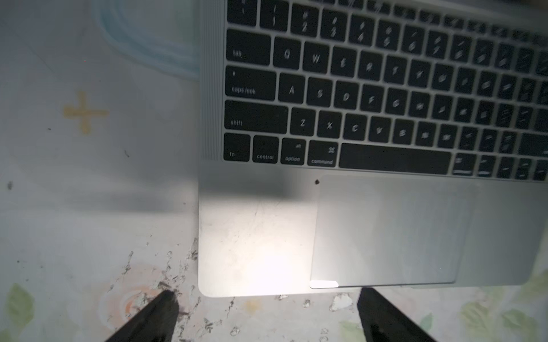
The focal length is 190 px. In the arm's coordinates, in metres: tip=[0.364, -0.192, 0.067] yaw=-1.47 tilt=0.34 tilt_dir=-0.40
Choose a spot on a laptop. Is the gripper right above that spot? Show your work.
Laptop: pixel (255, 236)
Going straight down, the gripper lands at: (257, 242)
Offset right in the image ≈ -0.003 m
Offset up in the image ≈ 0.004 m
Image right, in the arm's axes = (cos(yaw), sin(yaw)) = (cos(-1.47), sin(-1.47)) = (0.101, -0.995)
Image up, in the arm's axes = (-sin(yaw), cos(yaw)) = (0.995, 0.101)
Move = offset right · image right + offset up · image up = -0.003 · (0.101, -0.995) + 0.004 · (0.995, 0.101) = (0.004, 0.003) m
Target = tip + move = (0.364, -0.192) + (0.004, 0.003) = (0.368, -0.189) m
Distance to move = √(0.004² + 0.003²) = 0.005 m
Lined up (within 0.02 m)? 0.005 < 0.02, so yes
